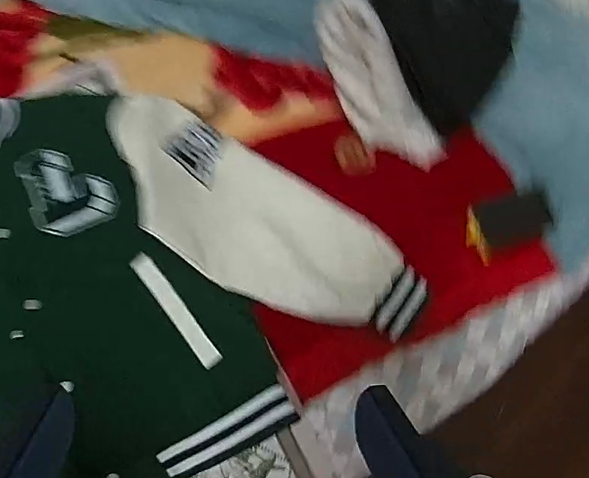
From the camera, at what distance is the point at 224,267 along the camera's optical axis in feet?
2.239

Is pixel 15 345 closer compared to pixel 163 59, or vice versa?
pixel 15 345

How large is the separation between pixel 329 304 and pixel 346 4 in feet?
1.681

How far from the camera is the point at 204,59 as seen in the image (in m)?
0.882

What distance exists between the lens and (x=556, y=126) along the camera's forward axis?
0.829 metres

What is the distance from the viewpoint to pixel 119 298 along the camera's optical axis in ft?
2.144

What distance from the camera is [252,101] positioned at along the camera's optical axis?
0.844 m

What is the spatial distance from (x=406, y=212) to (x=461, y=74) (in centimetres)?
29.8

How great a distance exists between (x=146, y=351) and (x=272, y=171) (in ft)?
1.175

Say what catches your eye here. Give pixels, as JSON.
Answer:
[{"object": "wooden floor", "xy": [554, 437]}]

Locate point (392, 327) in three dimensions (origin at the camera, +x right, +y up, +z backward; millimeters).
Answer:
(148, -129, -663)

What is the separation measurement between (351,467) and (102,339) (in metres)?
0.426

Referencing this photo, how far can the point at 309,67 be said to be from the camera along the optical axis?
2.924 ft

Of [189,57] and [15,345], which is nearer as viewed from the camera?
[15,345]

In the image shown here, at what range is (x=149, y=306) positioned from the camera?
65.3cm

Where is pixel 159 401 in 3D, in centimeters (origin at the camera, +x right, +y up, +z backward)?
(-18.9, -23.2, -60.2)

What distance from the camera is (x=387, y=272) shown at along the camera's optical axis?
0.695 metres
